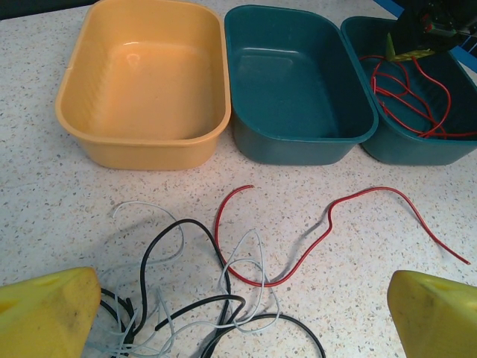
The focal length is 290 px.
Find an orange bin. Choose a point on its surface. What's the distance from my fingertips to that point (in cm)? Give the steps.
Where the fingertips would meet: at (242, 285), depth ≈ 9.3 cm
Orange bin: at (143, 100), depth ≈ 36.4 cm
Forward = object depth - fingertip depth = 36.4 - 9.3 = 27.1 cm
Right of the fingertips ≈ -12.1 cm
Down from the fingertips ≈ -13.3 cm
Distance = sqrt(forward^2 + right^2 + down^2) = sqrt(27.1^2 + (-12.1)^2 + (-13.3)^2) = 32.5 cm
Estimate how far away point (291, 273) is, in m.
0.28
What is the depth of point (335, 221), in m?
0.32
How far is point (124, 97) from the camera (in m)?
0.36
